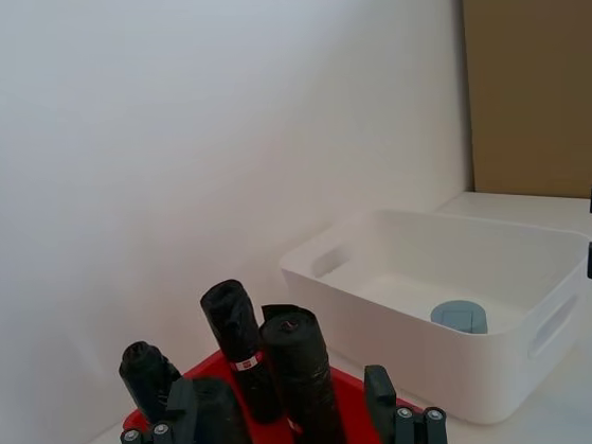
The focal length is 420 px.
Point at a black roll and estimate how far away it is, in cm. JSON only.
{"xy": [294, 347], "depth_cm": 30.5}
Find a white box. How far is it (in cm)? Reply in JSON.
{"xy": [374, 276], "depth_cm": 63.1}
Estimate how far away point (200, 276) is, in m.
0.551
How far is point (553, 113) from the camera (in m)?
0.683
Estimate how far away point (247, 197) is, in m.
0.574
